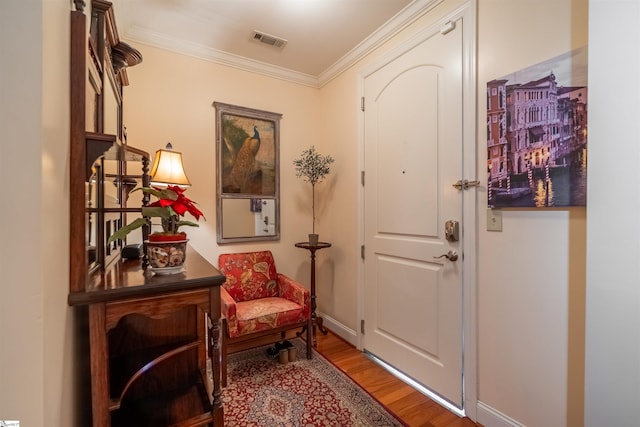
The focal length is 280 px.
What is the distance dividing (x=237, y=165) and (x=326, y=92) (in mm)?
1262

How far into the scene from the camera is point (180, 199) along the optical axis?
3.89ft

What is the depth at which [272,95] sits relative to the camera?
294cm

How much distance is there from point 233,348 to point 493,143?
2.27 metres

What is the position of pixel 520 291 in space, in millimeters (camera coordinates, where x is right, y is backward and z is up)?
(1043, -1474, -406)

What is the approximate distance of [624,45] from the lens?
39.6 inches

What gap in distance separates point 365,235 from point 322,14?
5.79 ft

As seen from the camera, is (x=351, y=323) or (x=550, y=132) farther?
(x=351, y=323)

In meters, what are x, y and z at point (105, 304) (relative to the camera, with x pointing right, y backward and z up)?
(-0.73, -0.96, -0.31)

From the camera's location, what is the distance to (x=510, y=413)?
4.96ft

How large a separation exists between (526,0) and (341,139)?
5.43 ft

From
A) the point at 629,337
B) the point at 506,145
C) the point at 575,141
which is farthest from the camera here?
the point at 506,145

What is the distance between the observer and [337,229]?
2.87 m

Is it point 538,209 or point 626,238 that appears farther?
point 538,209

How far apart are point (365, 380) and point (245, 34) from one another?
2893 mm

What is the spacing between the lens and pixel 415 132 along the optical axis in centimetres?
204

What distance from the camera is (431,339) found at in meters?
1.93

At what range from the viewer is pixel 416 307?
2.04m

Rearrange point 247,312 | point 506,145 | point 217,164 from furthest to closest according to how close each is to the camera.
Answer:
point 217,164
point 247,312
point 506,145

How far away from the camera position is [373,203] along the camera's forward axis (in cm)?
241

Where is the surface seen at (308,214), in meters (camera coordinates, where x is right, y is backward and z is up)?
(-0.13, -3.15, -0.01)

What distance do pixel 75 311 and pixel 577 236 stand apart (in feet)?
6.80

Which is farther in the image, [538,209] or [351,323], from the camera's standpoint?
[351,323]
